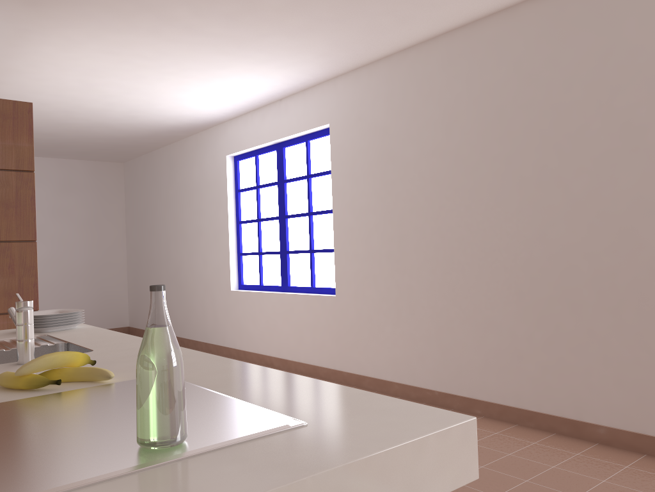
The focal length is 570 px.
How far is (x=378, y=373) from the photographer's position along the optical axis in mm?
4329

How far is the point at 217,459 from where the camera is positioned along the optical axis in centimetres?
77

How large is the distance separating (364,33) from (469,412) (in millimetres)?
2562

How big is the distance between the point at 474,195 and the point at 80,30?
2.66 metres

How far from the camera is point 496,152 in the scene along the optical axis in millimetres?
3493

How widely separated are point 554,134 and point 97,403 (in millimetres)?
2886

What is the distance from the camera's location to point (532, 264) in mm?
3321

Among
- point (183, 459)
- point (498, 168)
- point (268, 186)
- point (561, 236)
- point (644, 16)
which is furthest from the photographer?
point (268, 186)

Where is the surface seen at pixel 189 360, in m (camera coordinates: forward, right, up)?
(1.51, -0.37, -0.31)

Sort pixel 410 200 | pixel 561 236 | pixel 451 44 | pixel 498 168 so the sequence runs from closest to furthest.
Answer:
pixel 561 236, pixel 498 168, pixel 451 44, pixel 410 200

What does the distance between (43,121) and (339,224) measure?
333 centimetres

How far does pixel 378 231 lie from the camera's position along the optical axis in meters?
4.30

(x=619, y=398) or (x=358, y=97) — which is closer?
(x=619, y=398)

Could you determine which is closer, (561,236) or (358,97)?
(561,236)

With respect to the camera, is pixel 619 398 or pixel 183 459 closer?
pixel 183 459

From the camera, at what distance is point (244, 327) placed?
5.83 metres

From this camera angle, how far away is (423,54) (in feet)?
12.9

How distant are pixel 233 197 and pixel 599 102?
393cm

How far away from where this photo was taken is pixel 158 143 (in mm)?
7038

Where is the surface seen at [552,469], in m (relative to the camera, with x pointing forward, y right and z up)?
(2.71, 1.08, -1.06)

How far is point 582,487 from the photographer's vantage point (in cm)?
250

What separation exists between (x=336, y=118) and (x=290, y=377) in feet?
11.9

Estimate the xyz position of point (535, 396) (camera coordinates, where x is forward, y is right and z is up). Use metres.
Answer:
(3.32, 1.22, -0.88)
